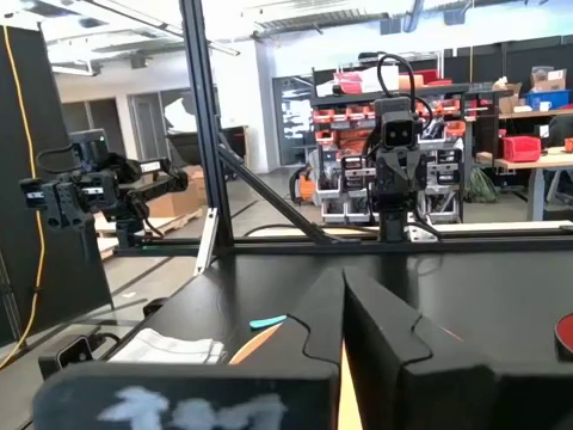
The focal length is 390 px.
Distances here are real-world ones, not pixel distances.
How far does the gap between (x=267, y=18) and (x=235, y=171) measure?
4573mm

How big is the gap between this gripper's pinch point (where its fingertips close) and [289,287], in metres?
0.550

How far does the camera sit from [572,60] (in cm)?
410.6

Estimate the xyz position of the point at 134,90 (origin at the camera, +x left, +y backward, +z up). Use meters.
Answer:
(2.065, -5.293, 1.698)

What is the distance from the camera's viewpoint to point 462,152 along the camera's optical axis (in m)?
2.158

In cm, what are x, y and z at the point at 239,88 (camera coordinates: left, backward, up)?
(62.9, -520.1, 169.7)

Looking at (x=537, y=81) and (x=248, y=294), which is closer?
(x=248, y=294)

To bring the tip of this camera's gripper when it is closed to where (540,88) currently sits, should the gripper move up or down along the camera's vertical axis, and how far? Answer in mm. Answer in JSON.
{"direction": "up", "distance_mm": 1319}

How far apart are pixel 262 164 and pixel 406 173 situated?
487.9cm

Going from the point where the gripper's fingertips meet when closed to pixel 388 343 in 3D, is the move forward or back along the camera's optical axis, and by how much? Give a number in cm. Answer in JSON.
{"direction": "back", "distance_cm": 4.5}

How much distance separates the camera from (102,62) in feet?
16.974

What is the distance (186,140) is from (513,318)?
14.006ft

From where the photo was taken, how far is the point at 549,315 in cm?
48.0

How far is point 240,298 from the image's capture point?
2.087ft

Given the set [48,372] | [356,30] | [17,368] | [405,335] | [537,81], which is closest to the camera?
[405,335]

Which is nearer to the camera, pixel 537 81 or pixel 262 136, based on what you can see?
pixel 537 81

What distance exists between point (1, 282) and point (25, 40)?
1.299m

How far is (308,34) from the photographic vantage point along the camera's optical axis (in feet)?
16.448

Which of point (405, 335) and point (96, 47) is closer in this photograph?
point (405, 335)

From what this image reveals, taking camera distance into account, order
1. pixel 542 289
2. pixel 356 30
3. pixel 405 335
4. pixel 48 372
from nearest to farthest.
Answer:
pixel 405 335 < pixel 48 372 < pixel 542 289 < pixel 356 30

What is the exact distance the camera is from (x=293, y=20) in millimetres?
4834

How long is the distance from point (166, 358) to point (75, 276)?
7.462 feet

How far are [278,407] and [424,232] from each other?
31.82 inches

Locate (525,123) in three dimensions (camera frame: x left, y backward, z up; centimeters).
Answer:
(-233.7, -362.3, 89.2)

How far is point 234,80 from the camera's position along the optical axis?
16.978ft

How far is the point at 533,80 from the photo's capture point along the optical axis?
392.3 centimetres

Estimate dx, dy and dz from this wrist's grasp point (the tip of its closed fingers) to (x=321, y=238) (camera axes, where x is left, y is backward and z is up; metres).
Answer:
(-0.060, -0.703, -0.030)
